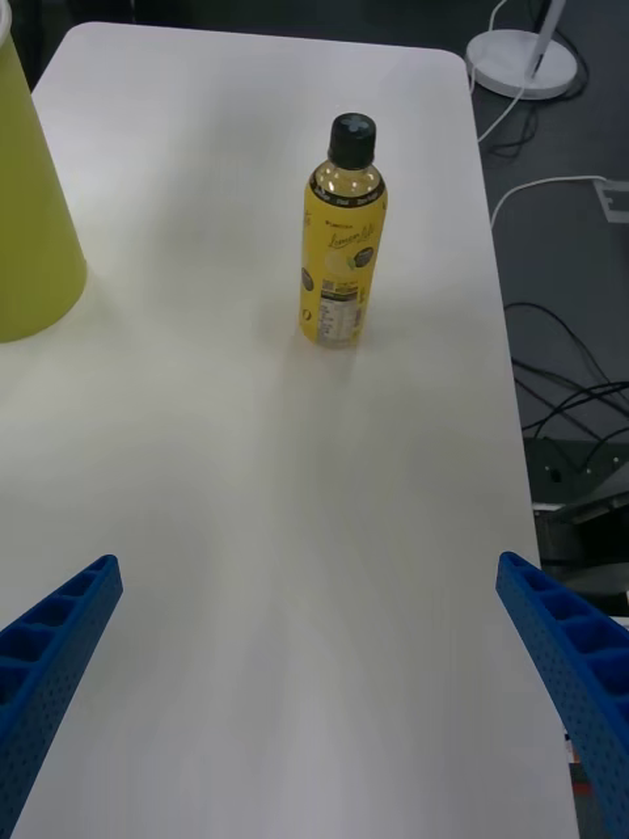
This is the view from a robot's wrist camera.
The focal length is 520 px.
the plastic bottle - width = 6 centimeters
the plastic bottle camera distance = 36 centimeters
